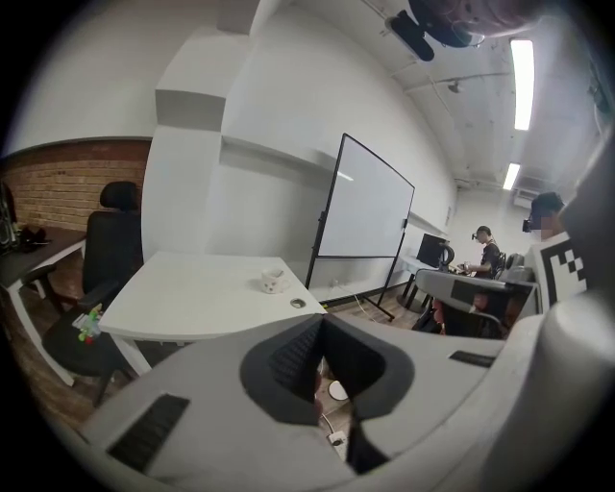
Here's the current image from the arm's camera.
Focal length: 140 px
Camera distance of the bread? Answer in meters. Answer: not in view
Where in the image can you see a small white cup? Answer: x=273, y=282
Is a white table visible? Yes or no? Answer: yes
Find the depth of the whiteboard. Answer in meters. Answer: 1.158
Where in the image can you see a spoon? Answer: spoon not found
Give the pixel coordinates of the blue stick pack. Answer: not in this picture
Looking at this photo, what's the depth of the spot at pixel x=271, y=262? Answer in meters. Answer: 0.907
